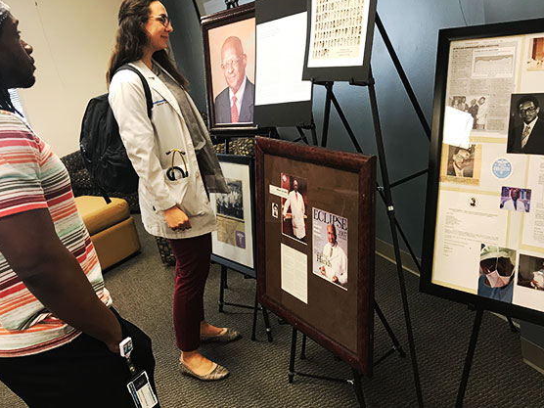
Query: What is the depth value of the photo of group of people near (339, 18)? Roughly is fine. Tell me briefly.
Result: Close to 1.7 m.
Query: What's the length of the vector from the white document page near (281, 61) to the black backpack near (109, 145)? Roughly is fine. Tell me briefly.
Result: 0.8 m or so.
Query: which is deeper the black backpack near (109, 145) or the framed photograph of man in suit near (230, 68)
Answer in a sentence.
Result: I think the framed photograph of man in suit.
